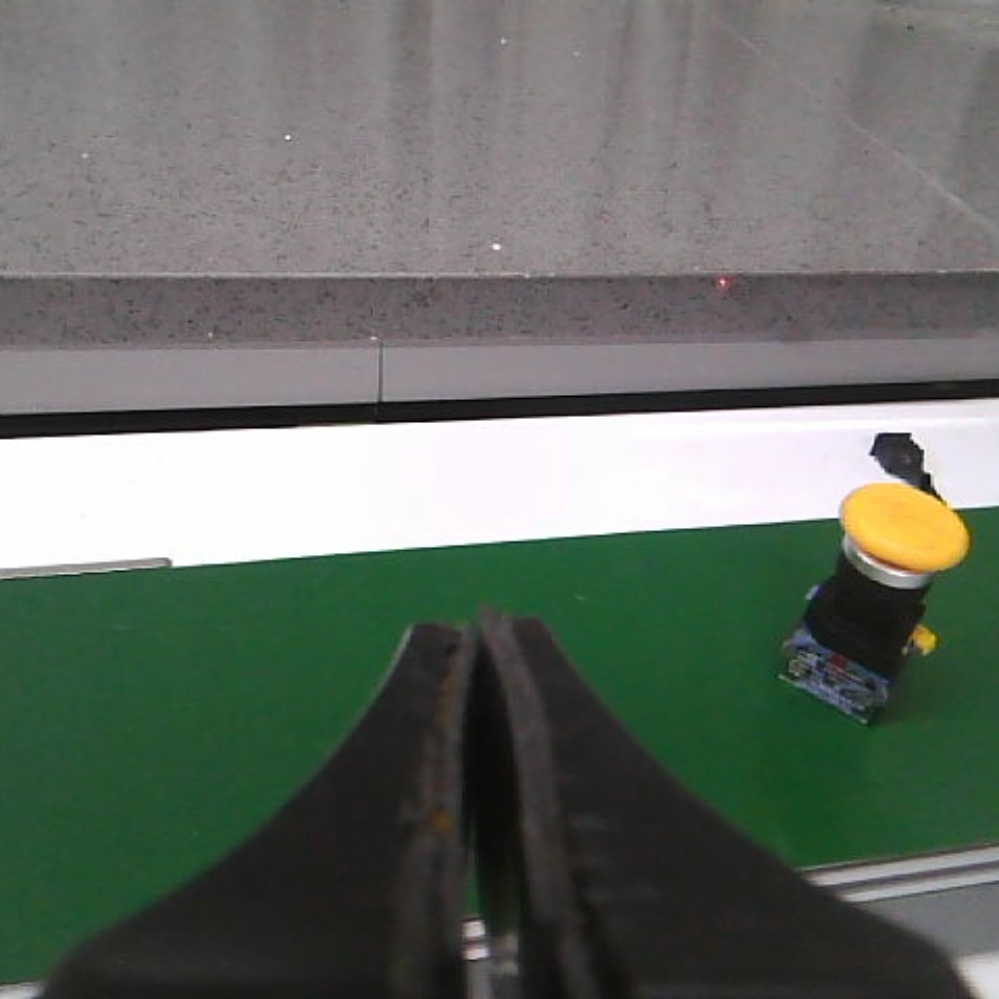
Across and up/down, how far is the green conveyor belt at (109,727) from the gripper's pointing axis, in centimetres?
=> 11.2 cm to the left / 12.4 cm down.
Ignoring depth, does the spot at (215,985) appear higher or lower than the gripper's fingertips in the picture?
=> Lower.
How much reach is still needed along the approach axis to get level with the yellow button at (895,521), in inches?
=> Approx. 8.0 in.
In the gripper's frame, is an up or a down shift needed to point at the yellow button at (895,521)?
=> Down.
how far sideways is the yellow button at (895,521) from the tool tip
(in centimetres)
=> 14.0 cm to the right.
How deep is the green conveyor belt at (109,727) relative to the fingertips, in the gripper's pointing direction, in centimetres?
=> Approx. 18.2 cm.
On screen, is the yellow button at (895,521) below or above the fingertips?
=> Above.
